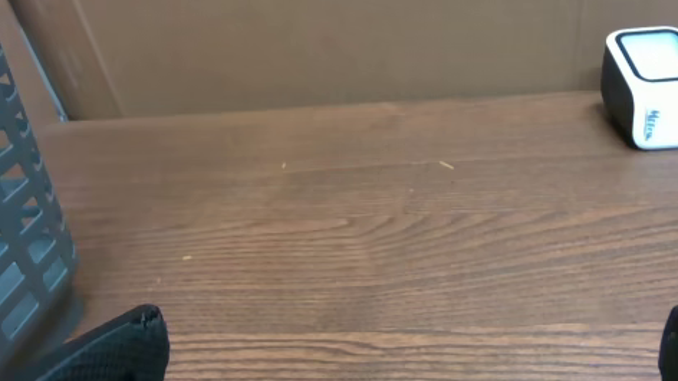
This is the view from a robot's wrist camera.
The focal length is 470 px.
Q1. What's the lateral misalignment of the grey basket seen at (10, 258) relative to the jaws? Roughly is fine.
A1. left by 22 cm

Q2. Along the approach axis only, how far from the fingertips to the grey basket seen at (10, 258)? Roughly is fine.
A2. about 14 cm

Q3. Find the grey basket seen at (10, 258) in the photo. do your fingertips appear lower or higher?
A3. lower

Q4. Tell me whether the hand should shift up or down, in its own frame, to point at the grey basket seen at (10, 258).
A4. down

